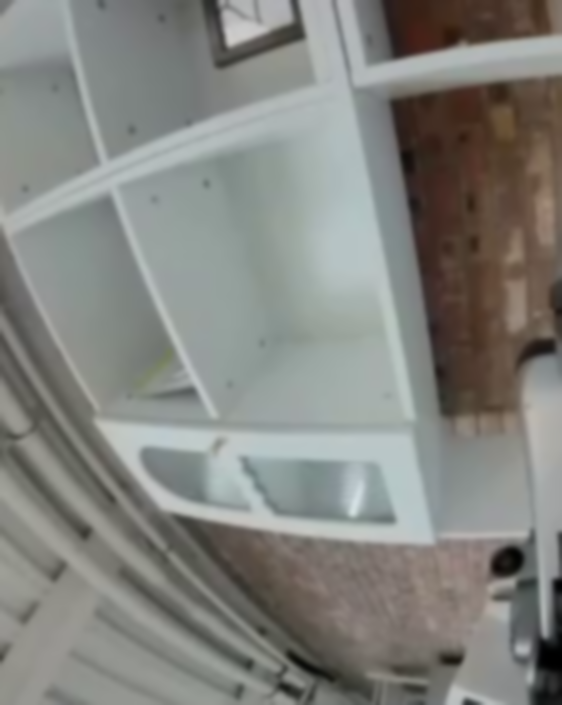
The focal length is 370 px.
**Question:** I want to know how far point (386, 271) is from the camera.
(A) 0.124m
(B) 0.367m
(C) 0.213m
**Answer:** B

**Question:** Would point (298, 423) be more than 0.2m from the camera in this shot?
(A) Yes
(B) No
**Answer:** A

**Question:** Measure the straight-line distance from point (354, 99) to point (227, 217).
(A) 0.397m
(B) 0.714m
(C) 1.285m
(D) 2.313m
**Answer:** A

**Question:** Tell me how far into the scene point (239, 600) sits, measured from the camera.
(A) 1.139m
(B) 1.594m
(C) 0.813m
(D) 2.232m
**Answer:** D

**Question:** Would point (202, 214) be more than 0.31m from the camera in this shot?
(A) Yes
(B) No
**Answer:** A

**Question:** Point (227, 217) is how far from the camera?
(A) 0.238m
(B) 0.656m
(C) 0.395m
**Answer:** B

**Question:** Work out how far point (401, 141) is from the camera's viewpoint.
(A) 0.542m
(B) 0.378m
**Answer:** A

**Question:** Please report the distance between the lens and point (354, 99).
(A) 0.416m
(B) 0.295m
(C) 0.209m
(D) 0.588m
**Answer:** B

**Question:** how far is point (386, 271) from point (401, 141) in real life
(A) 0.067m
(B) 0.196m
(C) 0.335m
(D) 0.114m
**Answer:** C

